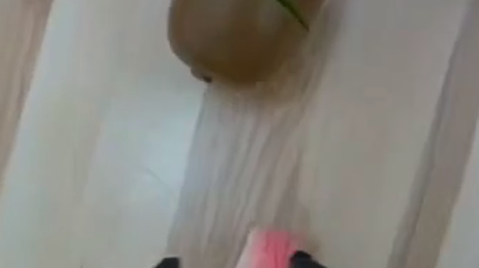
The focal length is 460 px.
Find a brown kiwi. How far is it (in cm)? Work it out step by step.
Location: (247, 0)
Endpoints: (170, 11), (318, 11)
Size in pixels = 318 - 170 = 148 px
Physical size ≈ 5.1 cm
Depth = focal length · physical size / size in pixels = 460 · 5.1 / 148 = 15.9 cm
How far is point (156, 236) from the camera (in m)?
0.199
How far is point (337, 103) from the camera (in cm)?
17.9
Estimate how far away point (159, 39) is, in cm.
20.2
